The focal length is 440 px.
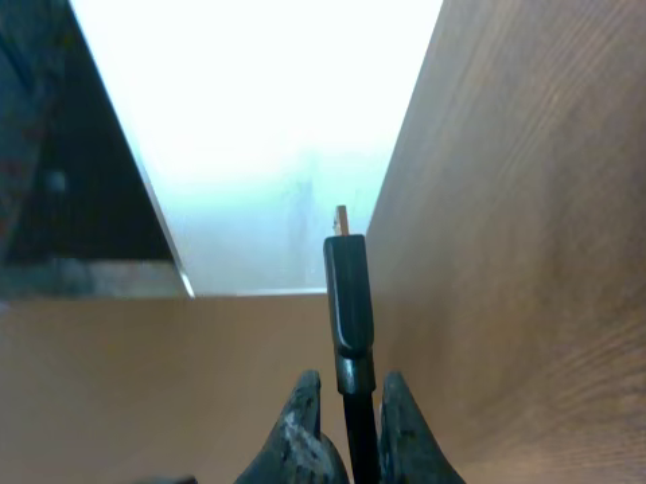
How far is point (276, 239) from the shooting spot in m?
0.84

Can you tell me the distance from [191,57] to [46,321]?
2.357 feet

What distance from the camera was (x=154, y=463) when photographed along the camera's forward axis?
0.83 m

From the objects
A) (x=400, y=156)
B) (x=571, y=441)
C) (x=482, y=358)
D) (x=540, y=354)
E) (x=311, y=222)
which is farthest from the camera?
(x=311, y=222)

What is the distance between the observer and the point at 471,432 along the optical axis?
1.281 ft

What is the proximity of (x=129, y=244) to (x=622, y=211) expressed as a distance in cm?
86.6

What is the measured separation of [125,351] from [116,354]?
0.02 m

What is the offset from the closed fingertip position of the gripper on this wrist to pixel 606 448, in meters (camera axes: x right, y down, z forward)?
(0.147, 0.079, 0.130)

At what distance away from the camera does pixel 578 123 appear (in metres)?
0.25

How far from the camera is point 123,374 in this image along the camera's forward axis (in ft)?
2.99

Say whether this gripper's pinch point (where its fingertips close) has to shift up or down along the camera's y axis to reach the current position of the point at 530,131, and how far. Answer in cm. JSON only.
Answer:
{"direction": "up", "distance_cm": 11.2}

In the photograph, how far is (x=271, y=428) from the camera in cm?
88.2

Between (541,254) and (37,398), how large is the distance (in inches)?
37.35

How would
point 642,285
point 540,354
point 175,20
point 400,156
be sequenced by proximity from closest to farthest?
1. point 642,285
2. point 540,354
3. point 175,20
4. point 400,156

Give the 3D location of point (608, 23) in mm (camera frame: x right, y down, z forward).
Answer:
(154, -118, 220)

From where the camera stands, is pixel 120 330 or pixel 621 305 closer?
pixel 621 305

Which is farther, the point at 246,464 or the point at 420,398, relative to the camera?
the point at 246,464

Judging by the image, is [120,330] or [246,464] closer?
[246,464]

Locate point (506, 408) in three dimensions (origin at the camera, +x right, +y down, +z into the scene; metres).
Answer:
(0.144, 0.130, 0.330)

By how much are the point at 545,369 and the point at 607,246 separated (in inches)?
3.95

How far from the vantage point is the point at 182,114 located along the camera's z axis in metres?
0.57

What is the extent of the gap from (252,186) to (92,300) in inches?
20.66

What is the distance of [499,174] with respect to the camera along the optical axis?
33.6cm

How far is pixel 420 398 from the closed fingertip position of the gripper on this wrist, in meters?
0.48

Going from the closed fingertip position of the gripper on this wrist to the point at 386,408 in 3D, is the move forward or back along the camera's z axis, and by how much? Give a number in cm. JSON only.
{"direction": "back", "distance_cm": 2.0}

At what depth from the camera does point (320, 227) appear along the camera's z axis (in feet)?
2.69

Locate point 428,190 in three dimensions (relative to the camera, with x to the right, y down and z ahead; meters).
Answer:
(0.124, -0.060, 0.500)
